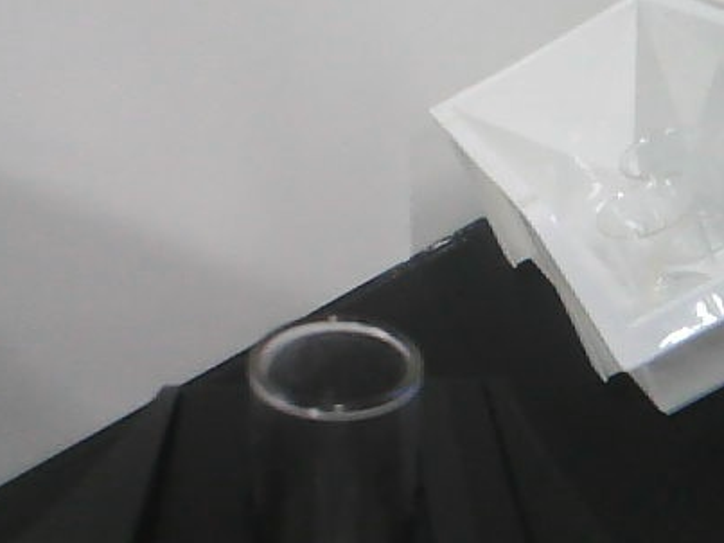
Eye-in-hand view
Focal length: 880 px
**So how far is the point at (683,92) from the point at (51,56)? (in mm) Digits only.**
391

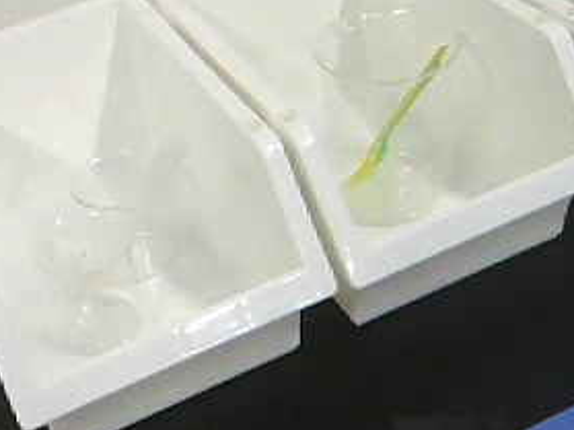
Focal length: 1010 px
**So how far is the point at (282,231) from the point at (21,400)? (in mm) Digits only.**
137

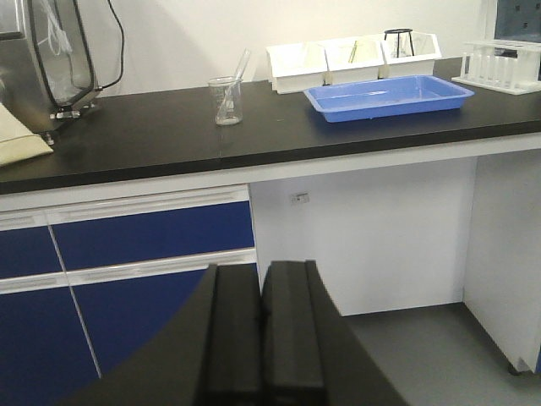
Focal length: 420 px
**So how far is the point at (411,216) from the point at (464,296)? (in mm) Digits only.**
368

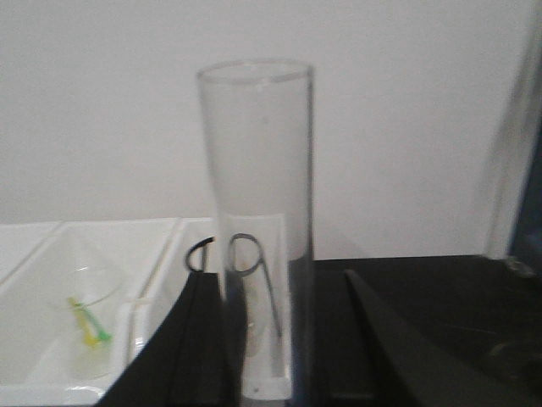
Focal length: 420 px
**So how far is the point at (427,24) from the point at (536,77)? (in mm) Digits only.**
154

